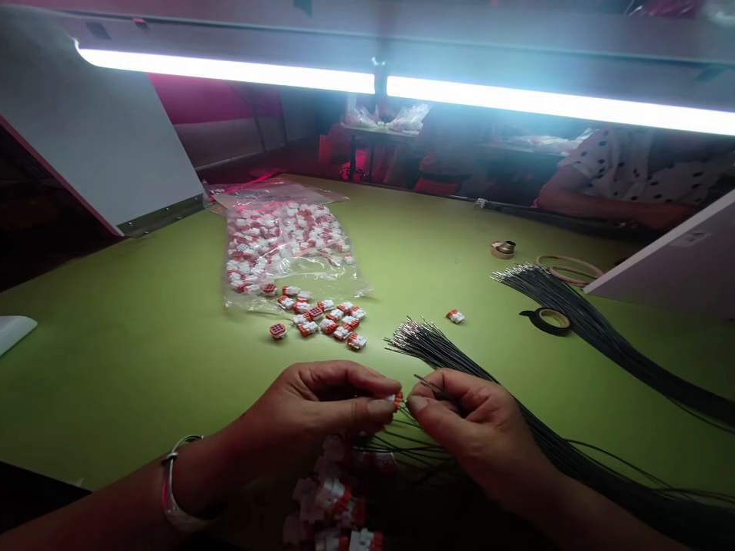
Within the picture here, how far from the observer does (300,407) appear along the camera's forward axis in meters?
0.164

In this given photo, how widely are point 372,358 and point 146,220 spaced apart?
571 millimetres

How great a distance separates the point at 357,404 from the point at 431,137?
1994mm

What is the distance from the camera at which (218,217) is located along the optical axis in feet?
1.792

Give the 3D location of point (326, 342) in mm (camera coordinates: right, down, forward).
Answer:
(-54, 117, 314)

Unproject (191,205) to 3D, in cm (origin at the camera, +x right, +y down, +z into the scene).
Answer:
(-41.5, -21.8, 57.4)

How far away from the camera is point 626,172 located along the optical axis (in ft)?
2.246

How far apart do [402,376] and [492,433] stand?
132mm

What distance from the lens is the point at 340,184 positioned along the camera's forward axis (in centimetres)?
85.1

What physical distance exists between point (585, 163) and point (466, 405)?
93.1 centimetres

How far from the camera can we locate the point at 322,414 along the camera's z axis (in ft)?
0.535

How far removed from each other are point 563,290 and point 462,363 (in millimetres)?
299

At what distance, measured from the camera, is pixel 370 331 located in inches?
13.08

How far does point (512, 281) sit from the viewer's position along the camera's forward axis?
1.454ft

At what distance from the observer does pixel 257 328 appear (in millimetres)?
315

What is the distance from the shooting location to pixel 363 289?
369mm

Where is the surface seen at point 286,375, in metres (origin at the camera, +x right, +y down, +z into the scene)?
(-0.064, 0.104, 0.187)

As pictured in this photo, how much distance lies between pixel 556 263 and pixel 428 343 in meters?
0.399
